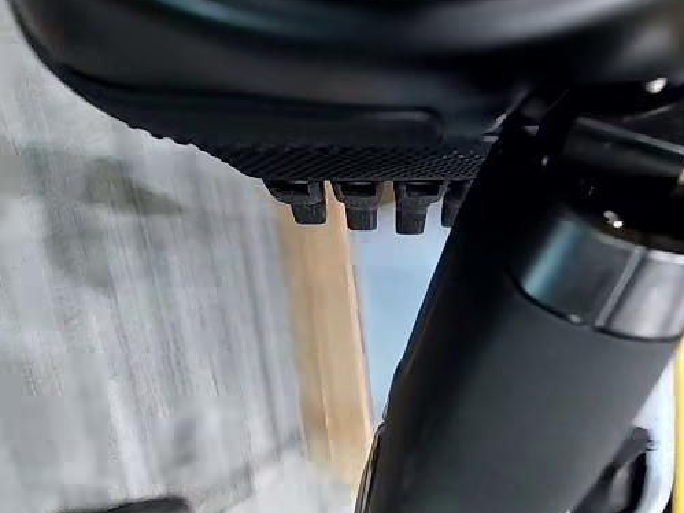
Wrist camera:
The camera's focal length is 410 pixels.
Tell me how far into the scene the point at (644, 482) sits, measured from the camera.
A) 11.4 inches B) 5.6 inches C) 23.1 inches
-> C
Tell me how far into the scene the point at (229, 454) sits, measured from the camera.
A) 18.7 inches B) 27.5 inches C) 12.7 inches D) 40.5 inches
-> B
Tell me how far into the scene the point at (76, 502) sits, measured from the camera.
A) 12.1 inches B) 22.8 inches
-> B
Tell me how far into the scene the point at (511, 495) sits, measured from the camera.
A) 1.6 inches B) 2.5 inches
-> B
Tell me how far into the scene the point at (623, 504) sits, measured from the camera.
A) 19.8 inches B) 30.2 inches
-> A
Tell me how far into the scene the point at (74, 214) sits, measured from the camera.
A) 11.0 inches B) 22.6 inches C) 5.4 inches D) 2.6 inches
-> B
